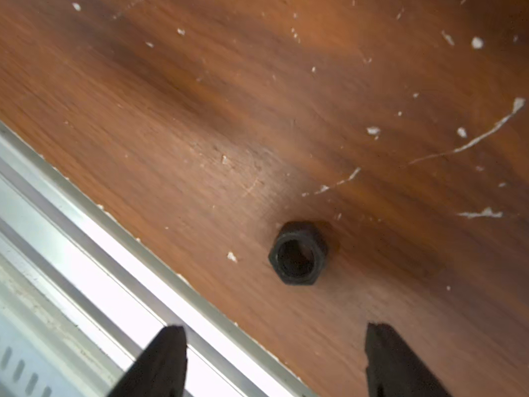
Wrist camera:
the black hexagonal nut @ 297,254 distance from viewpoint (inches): 5.5
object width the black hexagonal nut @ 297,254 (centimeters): 2.2
